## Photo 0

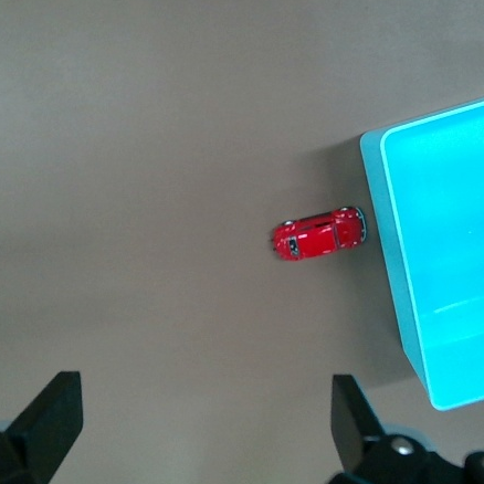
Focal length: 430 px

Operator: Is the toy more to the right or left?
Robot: right
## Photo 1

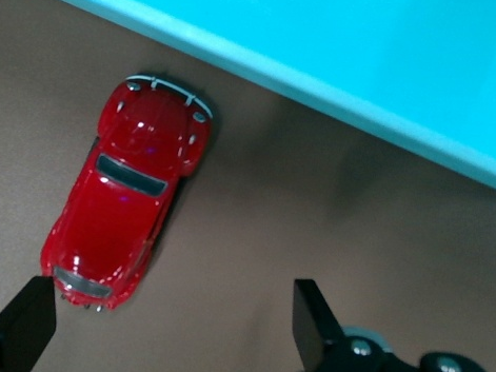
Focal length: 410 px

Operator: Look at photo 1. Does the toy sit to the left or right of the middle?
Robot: left
